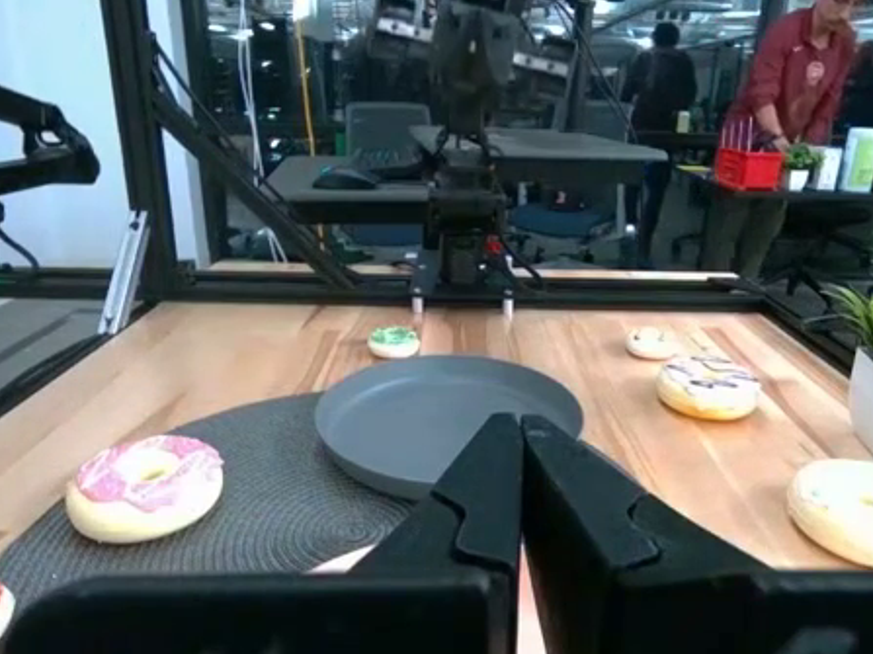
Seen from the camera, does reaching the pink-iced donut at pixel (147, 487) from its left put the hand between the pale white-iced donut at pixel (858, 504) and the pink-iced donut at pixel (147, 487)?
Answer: no
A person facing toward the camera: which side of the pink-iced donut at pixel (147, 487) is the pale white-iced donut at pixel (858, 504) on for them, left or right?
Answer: left
